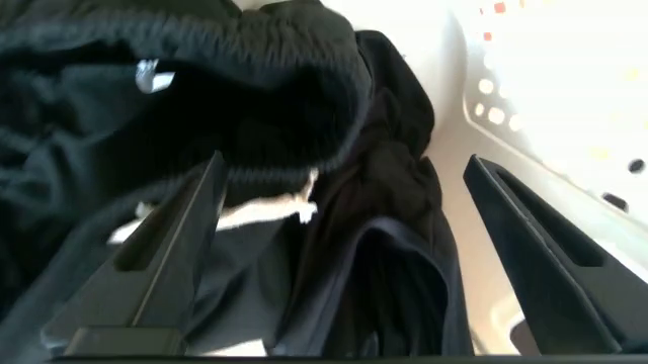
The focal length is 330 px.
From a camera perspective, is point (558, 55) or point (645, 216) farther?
point (558, 55)

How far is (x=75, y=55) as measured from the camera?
15.3 centimetres

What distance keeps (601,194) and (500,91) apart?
17.8cm

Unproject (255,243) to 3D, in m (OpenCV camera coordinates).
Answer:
(-0.038, 0.036, 0.193)

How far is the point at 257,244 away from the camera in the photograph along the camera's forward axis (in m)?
0.194

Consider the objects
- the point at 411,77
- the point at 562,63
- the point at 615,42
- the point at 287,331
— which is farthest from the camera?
the point at 411,77

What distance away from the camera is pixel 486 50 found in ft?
1.389

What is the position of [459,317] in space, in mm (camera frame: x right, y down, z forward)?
(110, 108, 259)

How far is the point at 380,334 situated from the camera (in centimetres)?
25.7

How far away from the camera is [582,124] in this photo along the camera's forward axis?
0.324m

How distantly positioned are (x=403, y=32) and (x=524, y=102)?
18.1cm

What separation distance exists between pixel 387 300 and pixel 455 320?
0.179ft

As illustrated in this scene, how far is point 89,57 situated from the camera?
0.152 m

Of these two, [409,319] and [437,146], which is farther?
[437,146]

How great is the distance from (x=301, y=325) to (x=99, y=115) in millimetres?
176

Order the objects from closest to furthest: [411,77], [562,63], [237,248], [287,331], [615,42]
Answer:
1. [237,248]
2. [287,331]
3. [615,42]
4. [562,63]
5. [411,77]

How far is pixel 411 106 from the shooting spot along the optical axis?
0.451 meters

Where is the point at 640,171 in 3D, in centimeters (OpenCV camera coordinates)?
(27.4, -0.9, 27.8)

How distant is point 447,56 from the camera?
45.6 cm

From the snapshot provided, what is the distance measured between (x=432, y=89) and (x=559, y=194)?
223 millimetres

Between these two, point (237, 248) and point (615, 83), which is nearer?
point (237, 248)

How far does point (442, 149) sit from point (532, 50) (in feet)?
0.539

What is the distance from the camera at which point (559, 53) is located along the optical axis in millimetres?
333
